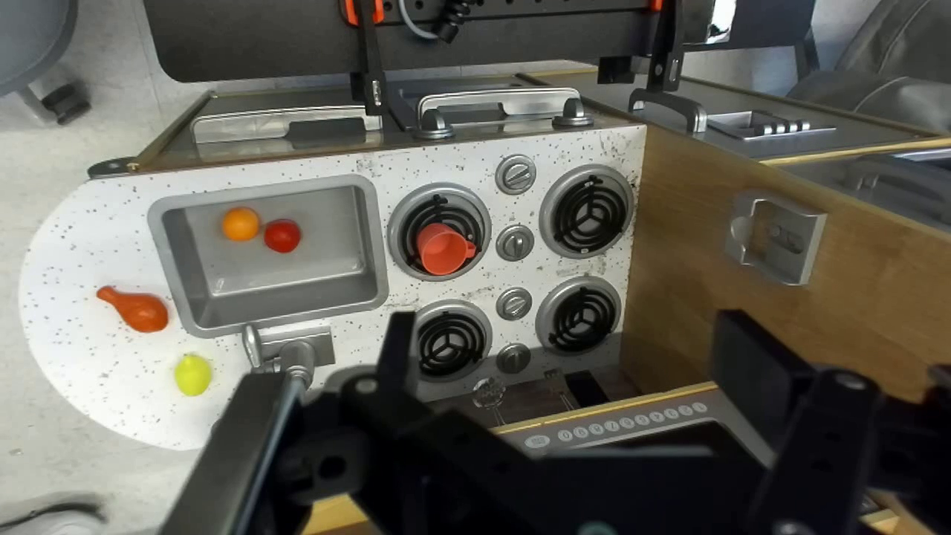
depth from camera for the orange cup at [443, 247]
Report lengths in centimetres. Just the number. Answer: 63.8
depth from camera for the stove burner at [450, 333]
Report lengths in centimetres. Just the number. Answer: 72.9
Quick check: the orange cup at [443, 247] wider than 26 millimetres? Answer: yes
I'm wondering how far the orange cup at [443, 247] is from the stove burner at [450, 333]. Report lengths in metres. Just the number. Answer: 0.144
